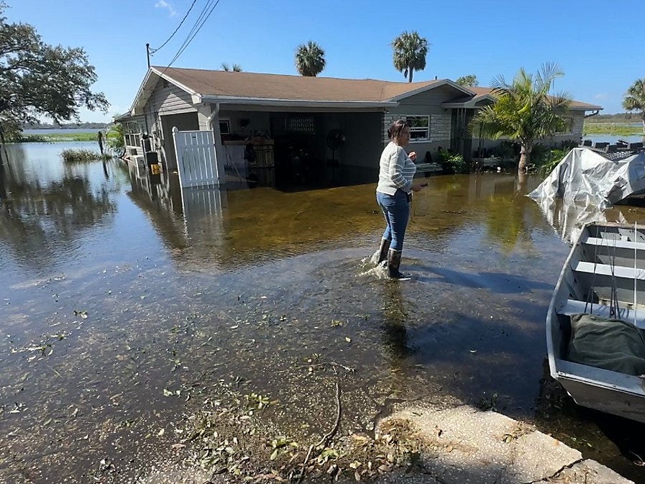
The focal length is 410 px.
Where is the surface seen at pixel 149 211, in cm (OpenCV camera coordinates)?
(-388, -68, 960)

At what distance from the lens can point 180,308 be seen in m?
4.48

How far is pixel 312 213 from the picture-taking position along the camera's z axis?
29.4 ft

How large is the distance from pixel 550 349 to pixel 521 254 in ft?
12.9

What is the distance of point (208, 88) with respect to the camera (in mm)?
11607

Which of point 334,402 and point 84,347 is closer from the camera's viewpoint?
point 334,402

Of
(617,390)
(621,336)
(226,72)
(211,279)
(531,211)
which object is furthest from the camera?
(226,72)

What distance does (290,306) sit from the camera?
14.5 ft

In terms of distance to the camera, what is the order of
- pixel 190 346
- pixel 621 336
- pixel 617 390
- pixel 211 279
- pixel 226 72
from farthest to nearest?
pixel 226 72, pixel 211 279, pixel 190 346, pixel 621 336, pixel 617 390

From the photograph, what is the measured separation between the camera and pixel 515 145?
1726cm

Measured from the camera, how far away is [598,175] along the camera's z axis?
31.1ft

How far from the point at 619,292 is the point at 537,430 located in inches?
88.0

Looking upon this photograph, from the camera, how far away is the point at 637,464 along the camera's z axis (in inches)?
87.9

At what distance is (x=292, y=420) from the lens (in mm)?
2712

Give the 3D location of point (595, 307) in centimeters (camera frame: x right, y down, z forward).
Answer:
(225, 54, 317)

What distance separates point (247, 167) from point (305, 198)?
22.6ft

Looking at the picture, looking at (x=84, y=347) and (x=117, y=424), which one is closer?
(x=117, y=424)

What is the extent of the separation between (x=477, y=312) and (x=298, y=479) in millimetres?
2675

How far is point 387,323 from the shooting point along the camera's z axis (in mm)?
3994

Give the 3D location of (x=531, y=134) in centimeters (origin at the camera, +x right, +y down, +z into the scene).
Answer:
(713, -368, 1339)

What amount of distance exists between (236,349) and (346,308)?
126cm

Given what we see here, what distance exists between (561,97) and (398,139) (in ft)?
38.4

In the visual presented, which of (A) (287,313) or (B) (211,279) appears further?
(B) (211,279)
